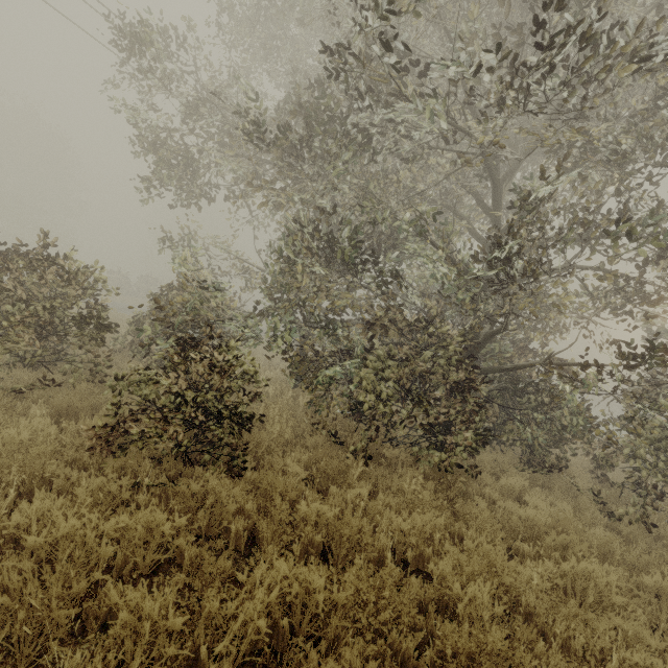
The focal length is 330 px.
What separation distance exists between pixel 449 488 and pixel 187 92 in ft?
37.7

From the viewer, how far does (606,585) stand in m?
4.41

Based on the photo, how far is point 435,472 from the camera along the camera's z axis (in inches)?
255

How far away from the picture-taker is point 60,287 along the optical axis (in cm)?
669

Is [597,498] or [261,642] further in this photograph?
[597,498]

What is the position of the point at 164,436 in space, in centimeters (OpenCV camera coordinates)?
(-223, 135, 439)

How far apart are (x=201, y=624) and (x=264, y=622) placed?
61 centimetres

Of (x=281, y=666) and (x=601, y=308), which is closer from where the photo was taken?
(x=281, y=666)

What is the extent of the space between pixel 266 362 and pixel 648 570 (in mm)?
13063

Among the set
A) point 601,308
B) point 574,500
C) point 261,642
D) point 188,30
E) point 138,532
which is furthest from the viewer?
point 188,30

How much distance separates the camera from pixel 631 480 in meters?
7.32

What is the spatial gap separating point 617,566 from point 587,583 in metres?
1.89

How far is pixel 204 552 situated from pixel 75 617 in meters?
1.04

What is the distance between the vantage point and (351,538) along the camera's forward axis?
4.10 metres

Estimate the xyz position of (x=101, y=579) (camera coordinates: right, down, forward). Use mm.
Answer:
(-2237, 2367, 3217)

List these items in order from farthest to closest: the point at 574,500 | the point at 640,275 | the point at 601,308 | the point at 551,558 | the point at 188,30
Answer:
the point at 188,30
the point at 574,500
the point at 601,308
the point at 640,275
the point at 551,558

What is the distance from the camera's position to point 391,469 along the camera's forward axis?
7.08 meters

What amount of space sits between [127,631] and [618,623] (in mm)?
5038

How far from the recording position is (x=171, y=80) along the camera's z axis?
371 inches

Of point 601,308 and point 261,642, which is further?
point 601,308

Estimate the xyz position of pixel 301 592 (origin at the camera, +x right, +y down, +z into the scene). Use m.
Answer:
(-0.30, 2.33, 3.01)

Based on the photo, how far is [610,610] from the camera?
408 centimetres
